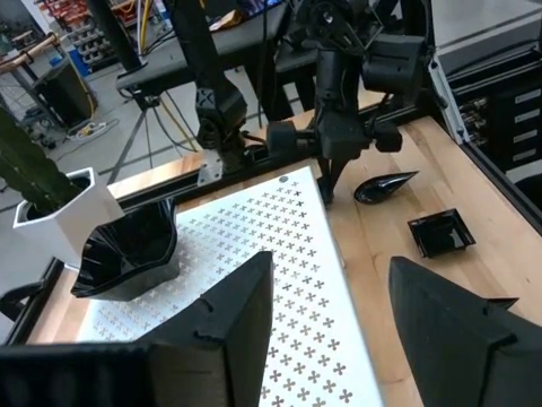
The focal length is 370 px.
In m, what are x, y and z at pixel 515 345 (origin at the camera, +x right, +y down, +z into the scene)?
(0.039, 0.023, 0.055)

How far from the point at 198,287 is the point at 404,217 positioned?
0.299 meters

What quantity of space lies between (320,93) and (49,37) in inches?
173.75

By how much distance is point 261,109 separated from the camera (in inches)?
39.18

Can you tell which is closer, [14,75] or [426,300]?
[426,300]

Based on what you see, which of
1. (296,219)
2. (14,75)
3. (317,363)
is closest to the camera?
(317,363)

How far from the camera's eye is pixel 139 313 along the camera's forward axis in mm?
307

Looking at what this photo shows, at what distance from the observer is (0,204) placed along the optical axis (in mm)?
3248

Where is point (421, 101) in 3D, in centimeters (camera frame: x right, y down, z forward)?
(26.2, -17.7, 61.4)

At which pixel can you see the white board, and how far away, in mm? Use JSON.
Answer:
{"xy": [295, 271], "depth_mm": 277}

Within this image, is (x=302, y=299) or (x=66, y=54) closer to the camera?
(x=302, y=299)

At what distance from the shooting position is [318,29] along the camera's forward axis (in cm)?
41.1

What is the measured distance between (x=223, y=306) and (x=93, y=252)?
0.302 meters

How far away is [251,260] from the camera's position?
102 mm

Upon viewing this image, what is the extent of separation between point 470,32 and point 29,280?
131.63 inches

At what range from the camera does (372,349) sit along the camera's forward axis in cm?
36.4

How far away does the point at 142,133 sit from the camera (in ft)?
10.797

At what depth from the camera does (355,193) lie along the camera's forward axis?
21.18 inches
